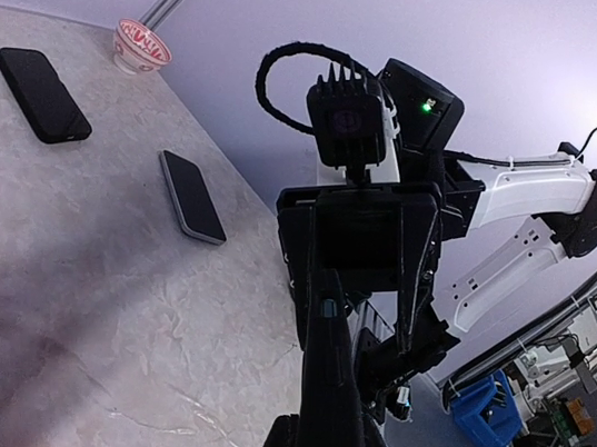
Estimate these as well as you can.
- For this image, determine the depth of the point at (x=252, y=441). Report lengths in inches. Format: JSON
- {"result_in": 12.3}
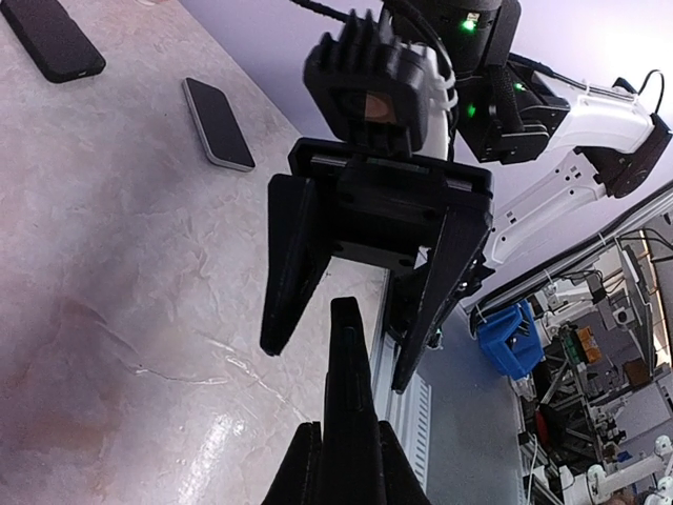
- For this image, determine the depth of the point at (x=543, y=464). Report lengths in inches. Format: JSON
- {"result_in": 26.9}
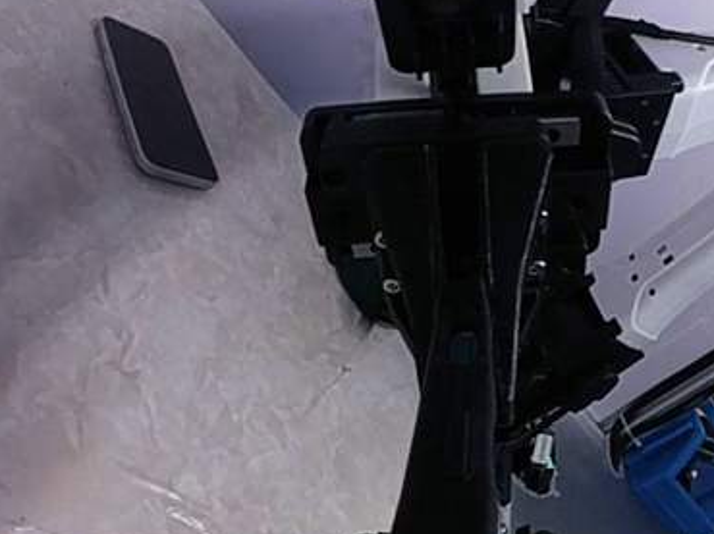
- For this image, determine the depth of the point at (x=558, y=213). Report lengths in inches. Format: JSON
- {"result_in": 8.6}
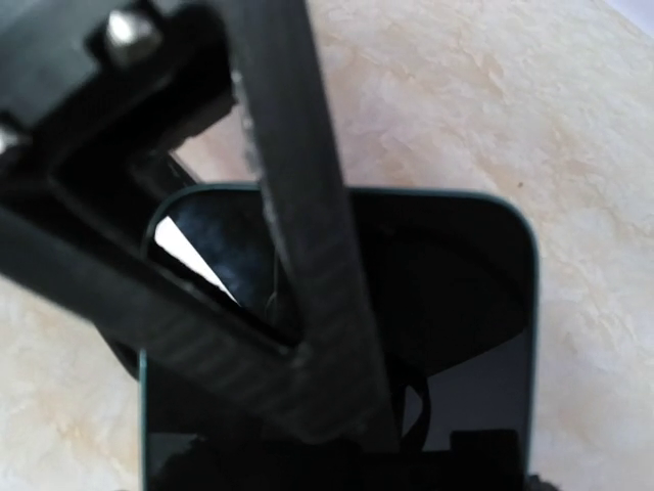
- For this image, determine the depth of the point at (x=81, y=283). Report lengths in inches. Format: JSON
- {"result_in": 2.6}
